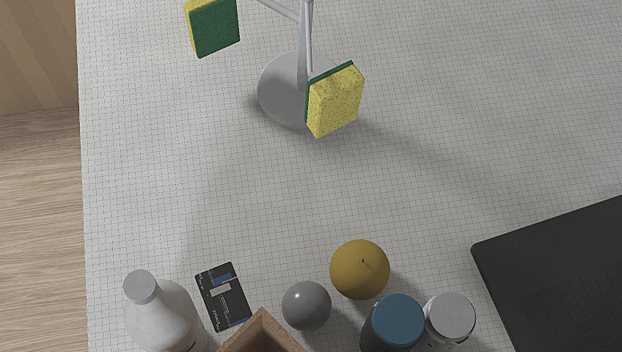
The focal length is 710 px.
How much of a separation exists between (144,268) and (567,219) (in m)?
0.600

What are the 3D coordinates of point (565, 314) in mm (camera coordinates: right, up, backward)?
(344, -187, -962)

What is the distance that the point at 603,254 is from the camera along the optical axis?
1000mm

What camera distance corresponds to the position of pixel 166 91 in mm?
1093

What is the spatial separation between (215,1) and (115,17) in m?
0.269

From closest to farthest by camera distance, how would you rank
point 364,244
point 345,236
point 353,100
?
point 353,100, point 364,244, point 345,236

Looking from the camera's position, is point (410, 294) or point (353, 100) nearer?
point (353, 100)

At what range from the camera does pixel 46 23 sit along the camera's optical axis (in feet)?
5.554

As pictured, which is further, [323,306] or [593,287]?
[593,287]

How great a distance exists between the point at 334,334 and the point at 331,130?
275 mm

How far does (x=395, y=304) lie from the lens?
831mm

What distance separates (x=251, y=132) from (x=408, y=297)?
37.5cm

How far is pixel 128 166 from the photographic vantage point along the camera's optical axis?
1.039 m

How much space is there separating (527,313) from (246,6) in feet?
2.106

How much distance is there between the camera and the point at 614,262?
996 millimetres

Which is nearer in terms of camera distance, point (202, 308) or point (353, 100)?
point (353, 100)

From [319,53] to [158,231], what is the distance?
37.2 cm

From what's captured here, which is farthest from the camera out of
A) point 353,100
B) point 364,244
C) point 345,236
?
point 345,236

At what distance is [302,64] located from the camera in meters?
1.018

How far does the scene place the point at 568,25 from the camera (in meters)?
1.174

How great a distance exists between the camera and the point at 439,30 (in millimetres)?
1160

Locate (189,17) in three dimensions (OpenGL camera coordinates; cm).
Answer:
(-16.2, 21.1, -95.0)

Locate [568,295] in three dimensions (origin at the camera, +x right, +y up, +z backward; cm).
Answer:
(35.2, -16.3, -97.3)
